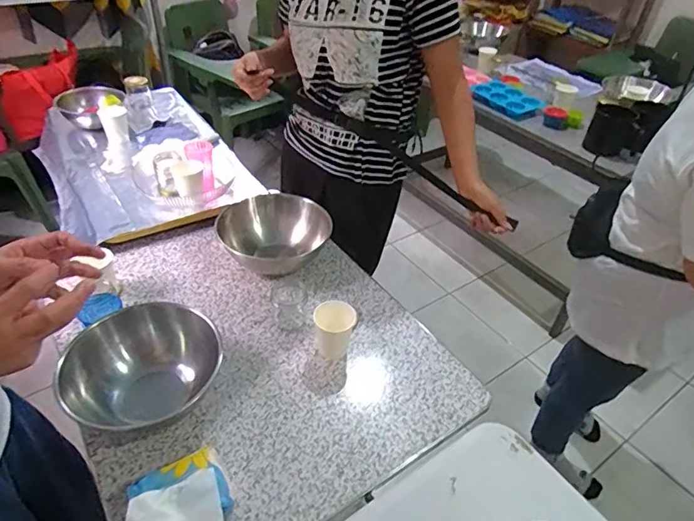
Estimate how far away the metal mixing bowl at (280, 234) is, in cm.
103.0
